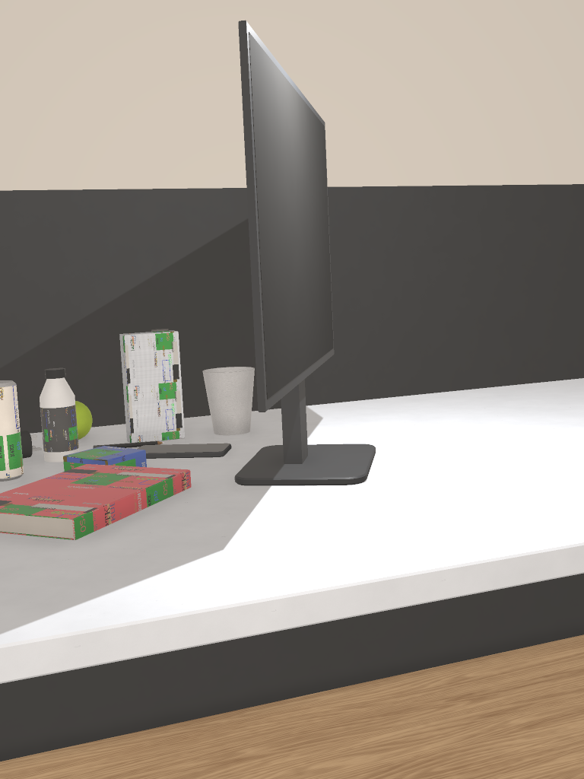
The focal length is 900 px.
**I need to know which is nearer the camera, the book at column 86, row 499 or the cup at column 230, row 399.
1) the book
2) the cup**
1

**The spot at column 7, row 452 is how far from the camera?
1) 6.56 metres
2) 3.74 metres
3) 2.14 metres
4) 1.22 metres**
4

**How far off is the box at column 152, row 386 from whoever took this picture?
1) 0.89 metres
2) 1.46 metres
3) 3.96 metres
4) 2.41 metres**
2

**Answer this for the image: the spot at column 262, row 470 closer to the camera than the spot at column 135, row 355?
1) No
2) Yes**
2

**between the spot at column 153, row 424 and the spot at column 528, row 214 which is further from camera
1) the spot at column 528, row 214
2) the spot at column 153, row 424**
1

